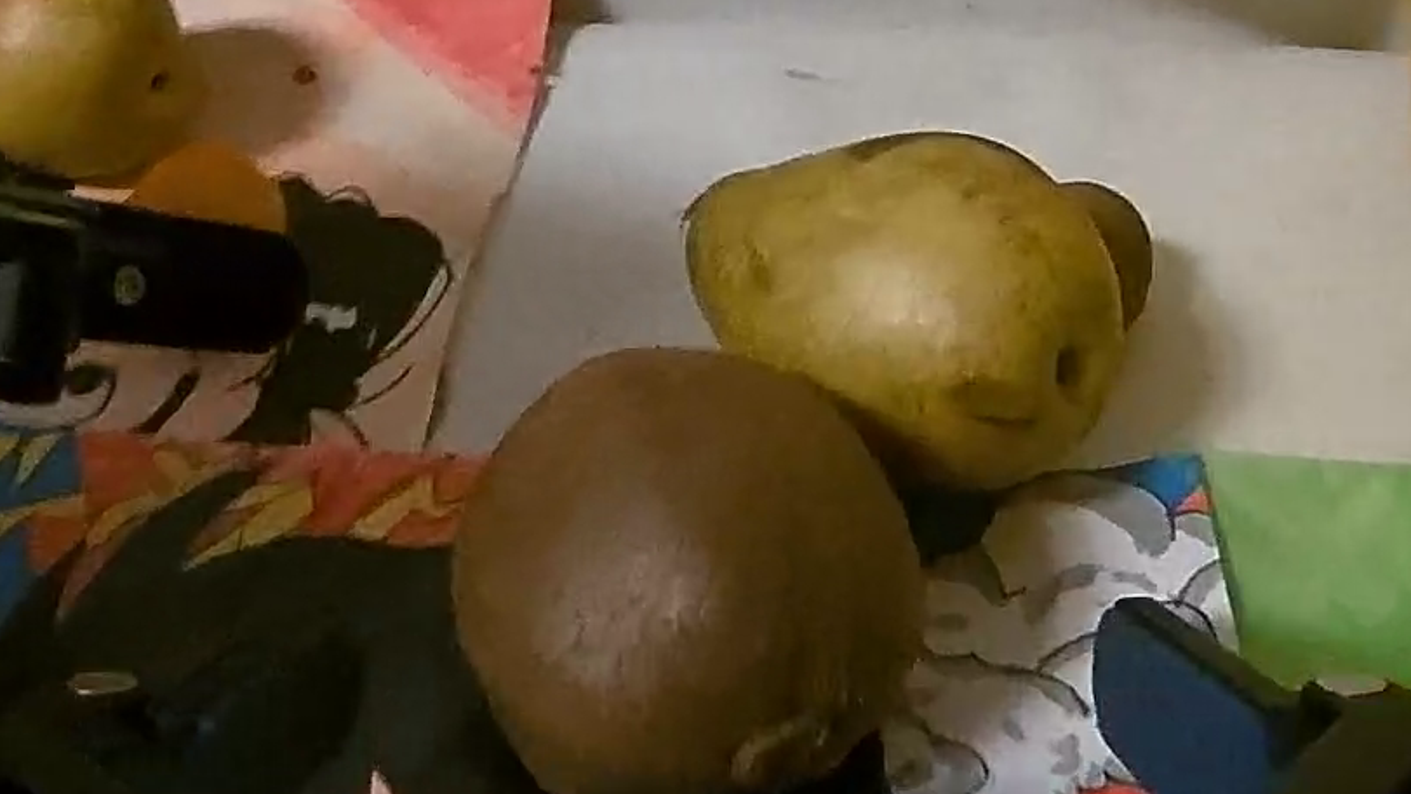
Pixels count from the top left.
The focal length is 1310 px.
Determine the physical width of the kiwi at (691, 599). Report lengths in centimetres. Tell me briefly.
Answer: Width-wise, the kiwi at (691, 599) comes in at 5.4 centimetres.
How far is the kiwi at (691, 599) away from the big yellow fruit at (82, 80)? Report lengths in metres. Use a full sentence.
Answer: The big yellow fruit at (82, 80) lies at a distance from the kiwi at (691, 599) of about 0.195 metres.
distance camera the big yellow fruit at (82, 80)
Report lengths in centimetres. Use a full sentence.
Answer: In camera coordinates, the big yellow fruit at (82, 80) has a depth of 25.2 centimetres.
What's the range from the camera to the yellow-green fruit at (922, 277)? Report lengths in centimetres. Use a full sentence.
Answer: The camera sees the yellow-green fruit at (922, 277) at a depth of 17.1 centimetres.
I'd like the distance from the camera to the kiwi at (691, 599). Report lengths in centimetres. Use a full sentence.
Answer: From the lens, the kiwi at (691, 599) is about 13.8 centimetres away.
